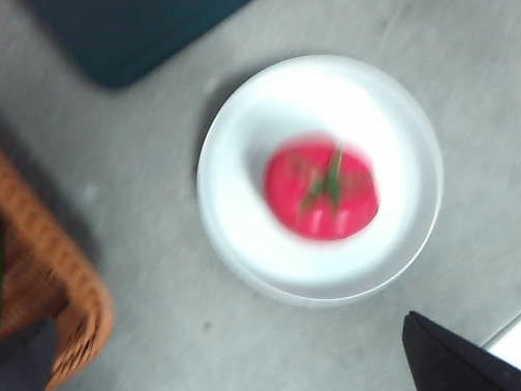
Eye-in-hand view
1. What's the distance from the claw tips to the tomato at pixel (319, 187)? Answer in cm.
Looks like 21 centimeters.
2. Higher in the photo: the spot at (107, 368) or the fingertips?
In the photo, the fingertips appear higher than the spot at (107, 368).
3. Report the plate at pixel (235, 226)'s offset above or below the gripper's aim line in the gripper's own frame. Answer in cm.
Shift 7 centimeters down.
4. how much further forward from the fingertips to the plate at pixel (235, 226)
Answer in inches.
9 inches more.
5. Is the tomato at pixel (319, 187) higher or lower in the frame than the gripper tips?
The tomato at pixel (319, 187) is higher in the frame.
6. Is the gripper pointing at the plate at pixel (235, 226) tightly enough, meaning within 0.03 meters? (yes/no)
no
